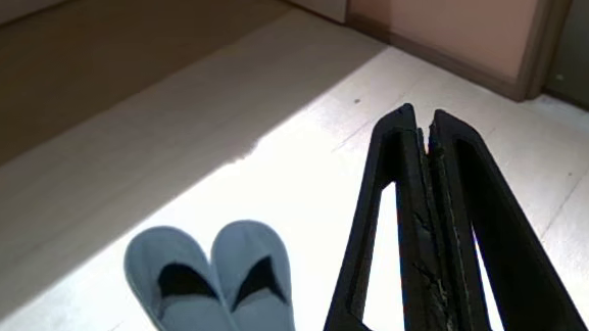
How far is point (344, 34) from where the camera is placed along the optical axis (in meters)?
1.521

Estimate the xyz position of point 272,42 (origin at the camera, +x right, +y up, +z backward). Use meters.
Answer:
(-0.044, 0.276, -1.482)

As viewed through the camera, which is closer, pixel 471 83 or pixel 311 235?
pixel 311 235

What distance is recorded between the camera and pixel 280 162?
1.179 m

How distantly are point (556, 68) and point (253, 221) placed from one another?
2.373 ft

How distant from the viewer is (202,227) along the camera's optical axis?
1060mm

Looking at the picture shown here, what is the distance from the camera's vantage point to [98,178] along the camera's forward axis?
1138 mm

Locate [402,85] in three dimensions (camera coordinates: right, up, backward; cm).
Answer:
(23.4, 17.1, -138.0)

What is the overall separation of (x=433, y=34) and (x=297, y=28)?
0.319 m

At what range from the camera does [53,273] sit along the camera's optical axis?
0.984m

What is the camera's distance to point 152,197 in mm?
1104

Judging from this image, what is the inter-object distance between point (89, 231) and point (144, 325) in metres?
0.203

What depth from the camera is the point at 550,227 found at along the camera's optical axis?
107.6cm

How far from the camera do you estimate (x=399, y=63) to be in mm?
1441

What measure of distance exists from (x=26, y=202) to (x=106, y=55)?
1.410 feet

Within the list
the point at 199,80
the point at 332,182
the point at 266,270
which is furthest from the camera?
the point at 199,80

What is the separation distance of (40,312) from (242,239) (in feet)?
0.942

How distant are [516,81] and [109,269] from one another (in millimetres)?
874

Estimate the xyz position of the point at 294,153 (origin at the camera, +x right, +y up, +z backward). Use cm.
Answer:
(0.5, 2.2, -120.0)

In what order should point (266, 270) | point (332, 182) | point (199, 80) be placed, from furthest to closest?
point (199, 80)
point (332, 182)
point (266, 270)

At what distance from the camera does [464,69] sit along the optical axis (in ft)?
4.603

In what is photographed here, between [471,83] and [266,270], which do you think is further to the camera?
[471,83]
